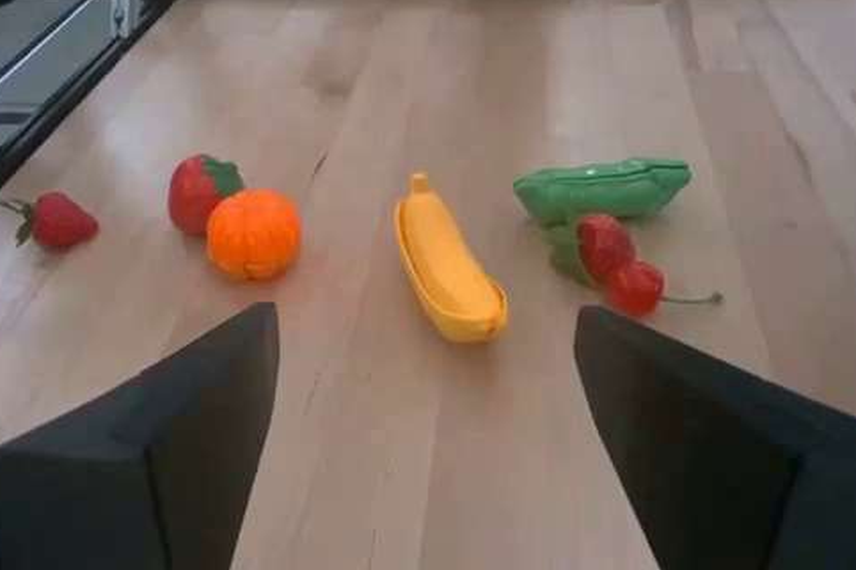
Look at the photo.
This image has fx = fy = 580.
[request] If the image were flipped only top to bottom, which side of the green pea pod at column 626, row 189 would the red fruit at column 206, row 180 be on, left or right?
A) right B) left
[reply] B) left
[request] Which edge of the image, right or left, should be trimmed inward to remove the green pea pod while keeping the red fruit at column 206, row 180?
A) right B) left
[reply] A) right
